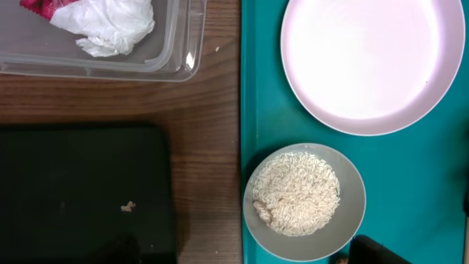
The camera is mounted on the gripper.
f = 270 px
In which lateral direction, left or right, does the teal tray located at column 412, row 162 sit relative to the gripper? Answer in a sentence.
The side of the gripper that the teal tray located at column 412, row 162 is on is the right.
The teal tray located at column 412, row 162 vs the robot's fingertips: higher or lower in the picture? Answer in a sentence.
In the picture, the teal tray located at column 412, row 162 appears higher than the robot's fingertips.
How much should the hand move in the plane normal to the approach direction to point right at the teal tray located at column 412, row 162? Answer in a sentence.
Aligning the claw with the teal tray located at column 412, row 162 in the tool frame takes 0.192 m to the right and 0.076 m down.
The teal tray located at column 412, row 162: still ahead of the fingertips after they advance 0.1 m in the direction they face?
Yes
